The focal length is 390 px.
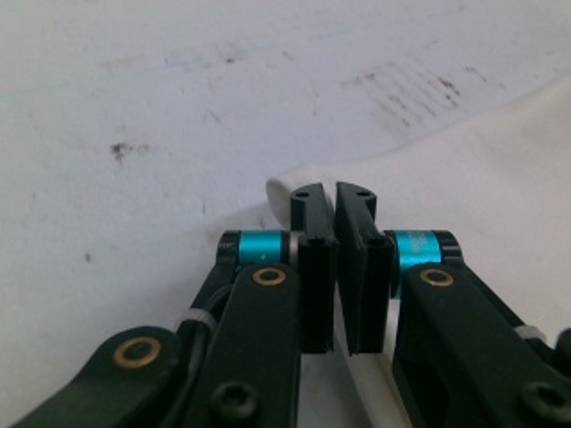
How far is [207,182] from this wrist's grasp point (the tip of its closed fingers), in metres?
0.05

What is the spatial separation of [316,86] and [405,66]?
6.6 centimetres

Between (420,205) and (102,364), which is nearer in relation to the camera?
(102,364)

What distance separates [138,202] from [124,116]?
42 millimetres

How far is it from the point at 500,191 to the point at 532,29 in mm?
215

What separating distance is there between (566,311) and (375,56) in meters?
0.16

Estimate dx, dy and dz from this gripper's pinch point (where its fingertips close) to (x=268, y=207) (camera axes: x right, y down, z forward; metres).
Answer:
(-0.018, -0.010, 0.028)

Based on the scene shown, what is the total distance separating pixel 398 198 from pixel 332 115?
2.07 inches

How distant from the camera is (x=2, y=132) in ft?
0.44

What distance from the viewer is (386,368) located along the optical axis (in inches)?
3.66

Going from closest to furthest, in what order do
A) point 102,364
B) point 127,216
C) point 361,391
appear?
point 102,364
point 361,391
point 127,216

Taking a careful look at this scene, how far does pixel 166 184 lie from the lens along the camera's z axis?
13.8 cm

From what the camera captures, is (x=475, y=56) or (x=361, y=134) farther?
(x=475, y=56)

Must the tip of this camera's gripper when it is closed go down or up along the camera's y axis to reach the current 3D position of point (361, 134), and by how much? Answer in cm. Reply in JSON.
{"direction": "up", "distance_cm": 4.4}

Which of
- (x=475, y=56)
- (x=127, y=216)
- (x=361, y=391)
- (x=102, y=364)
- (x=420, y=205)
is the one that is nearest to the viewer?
(x=102, y=364)

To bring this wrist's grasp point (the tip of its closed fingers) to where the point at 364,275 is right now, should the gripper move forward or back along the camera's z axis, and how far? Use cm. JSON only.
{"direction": "back", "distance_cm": 3.1}

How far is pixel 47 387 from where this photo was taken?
0.10 m

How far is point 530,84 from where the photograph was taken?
24.7cm

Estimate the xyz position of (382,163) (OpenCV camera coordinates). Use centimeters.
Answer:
(4.2, -2.2, 16.7)

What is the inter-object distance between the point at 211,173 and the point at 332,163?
5.1 cm

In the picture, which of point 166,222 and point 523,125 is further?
point 523,125

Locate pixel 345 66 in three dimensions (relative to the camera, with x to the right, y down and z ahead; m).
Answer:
(0.032, -0.079, 0.208)

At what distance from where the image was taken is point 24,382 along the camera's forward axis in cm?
9.5

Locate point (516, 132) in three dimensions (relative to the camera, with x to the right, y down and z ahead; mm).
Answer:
(121, -43, 199)

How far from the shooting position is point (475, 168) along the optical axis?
18.0 centimetres

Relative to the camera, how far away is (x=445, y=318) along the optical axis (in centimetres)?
6.2

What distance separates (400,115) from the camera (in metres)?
0.19
